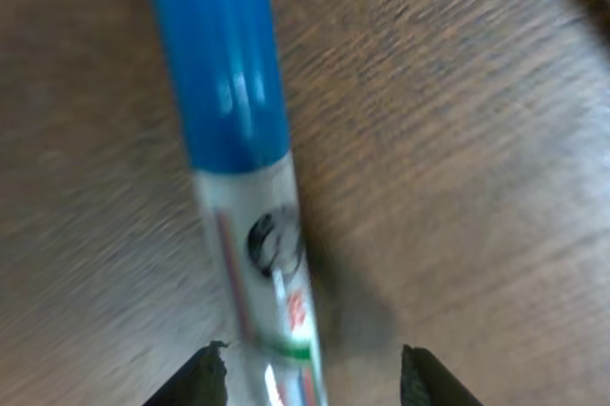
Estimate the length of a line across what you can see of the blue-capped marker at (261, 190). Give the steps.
True span ≈ 1.5 cm
Opposite edges: (199, 203), (295, 184)
Span in the image = √((295 − 199)² + (203 − 184)²) = 98 px
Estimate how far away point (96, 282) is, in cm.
9.8
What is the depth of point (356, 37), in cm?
7.1
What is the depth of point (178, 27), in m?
0.06
